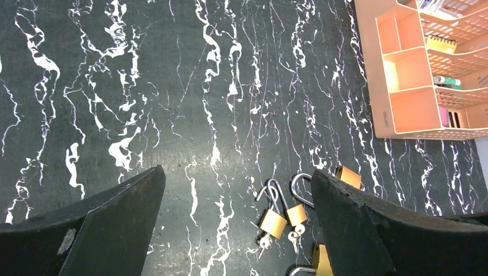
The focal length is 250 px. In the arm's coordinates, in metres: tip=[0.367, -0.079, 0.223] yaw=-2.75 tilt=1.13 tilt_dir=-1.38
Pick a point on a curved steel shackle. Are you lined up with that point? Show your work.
Curved steel shackle: at (300, 175)
Where the gripper would land, going straight down: (174, 183)
Error right in the image ≈ 0.201 m
Error up in the image ≈ 0.017 m
Image right, in the arm's axes = (cos(yaw), sin(yaw)) = (cos(-2.75), sin(-2.75)) = (-0.924, -0.382)
Image up, in the arm's axes = (-sin(yaw), cos(yaw)) = (0.382, -0.924)
Move = error right × image right + error up × image up = 0.201 × (-0.924, -0.382) + 0.017 × (0.382, -0.924) = (-0.179, -0.092) m
Target = tip + move = (0.367, -0.079) + (-0.179, -0.092) = (0.188, -0.171) m
Length of the move = √((-0.179)² + (-0.092)²) = 0.201 m
Lined up (within 0.02 m)? 0.201 ≥ 0.02, so no
